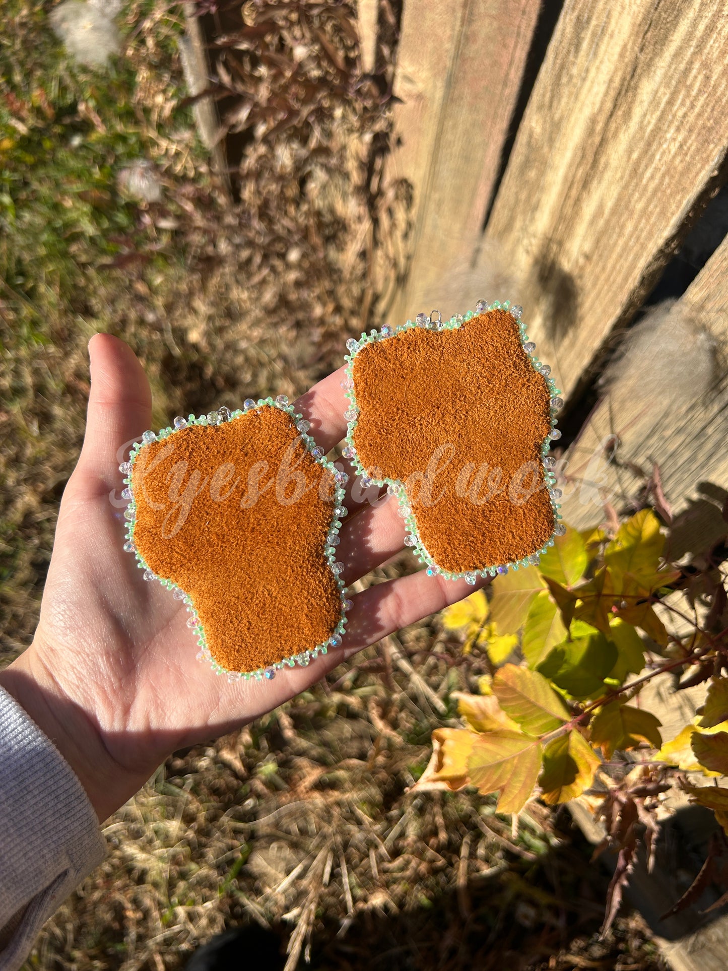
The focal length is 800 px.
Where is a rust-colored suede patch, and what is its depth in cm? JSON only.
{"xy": [241, 533], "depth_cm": 22.8}
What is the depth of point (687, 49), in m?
0.18
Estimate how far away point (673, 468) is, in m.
0.23
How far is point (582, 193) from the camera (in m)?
0.22
